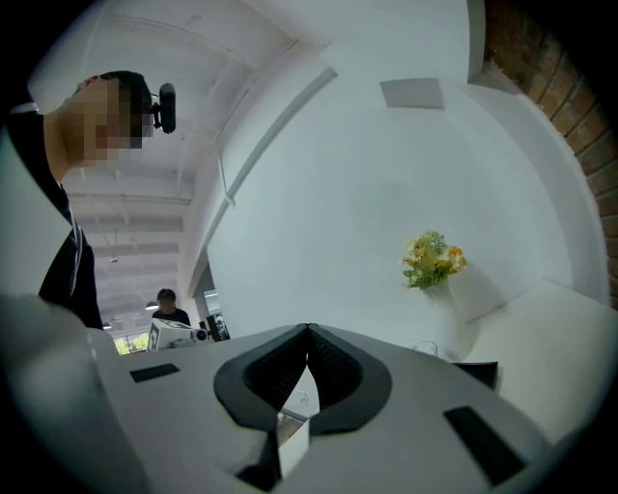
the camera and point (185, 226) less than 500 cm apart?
Yep
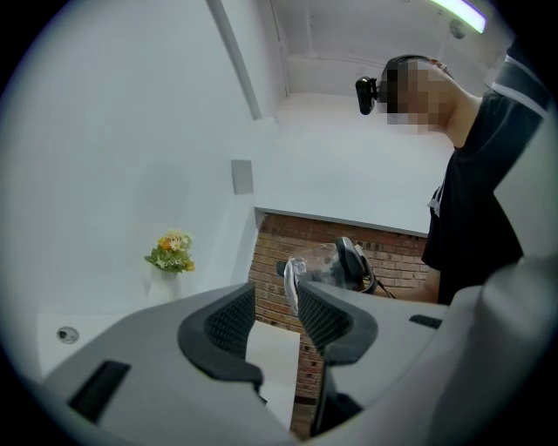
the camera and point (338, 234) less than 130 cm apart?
Yep
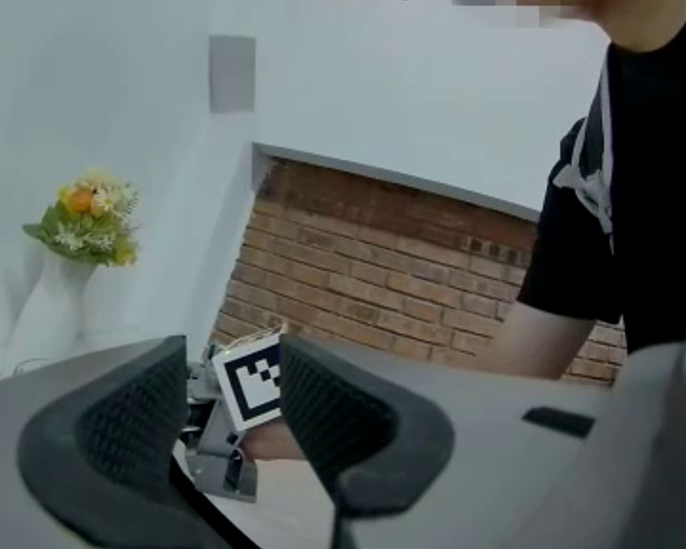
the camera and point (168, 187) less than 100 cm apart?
Yep
